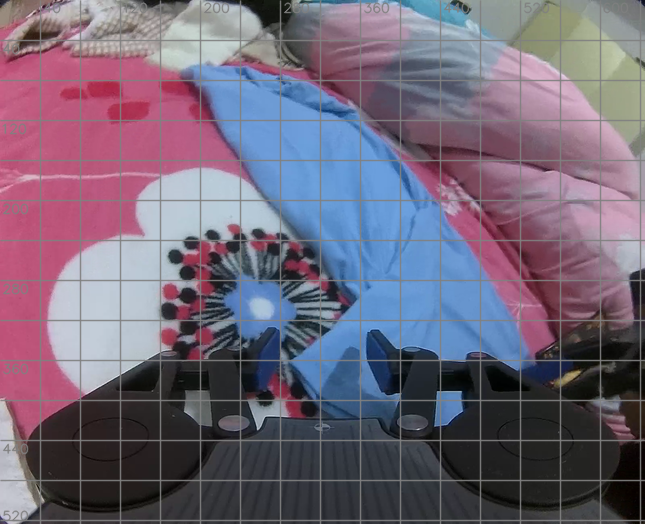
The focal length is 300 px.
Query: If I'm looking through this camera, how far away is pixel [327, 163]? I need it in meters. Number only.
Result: 0.292
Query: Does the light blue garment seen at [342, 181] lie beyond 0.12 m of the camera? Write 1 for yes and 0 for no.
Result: 1
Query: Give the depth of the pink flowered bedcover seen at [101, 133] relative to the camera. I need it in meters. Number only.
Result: 0.193
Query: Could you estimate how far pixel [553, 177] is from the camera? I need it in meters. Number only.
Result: 0.358
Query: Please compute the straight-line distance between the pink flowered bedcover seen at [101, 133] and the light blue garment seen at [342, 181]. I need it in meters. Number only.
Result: 0.234
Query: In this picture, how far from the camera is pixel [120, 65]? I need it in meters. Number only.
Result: 0.262
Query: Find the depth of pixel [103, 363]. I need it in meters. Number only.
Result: 0.116
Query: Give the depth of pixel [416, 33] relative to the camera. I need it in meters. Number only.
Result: 0.354
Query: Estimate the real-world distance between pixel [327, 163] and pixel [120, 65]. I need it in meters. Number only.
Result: 0.313
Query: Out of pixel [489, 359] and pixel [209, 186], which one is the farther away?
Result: pixel [209, 186]
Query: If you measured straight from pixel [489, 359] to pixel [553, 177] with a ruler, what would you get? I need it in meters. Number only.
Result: 0.440
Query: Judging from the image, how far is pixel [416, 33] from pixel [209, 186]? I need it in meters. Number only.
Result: 0.405
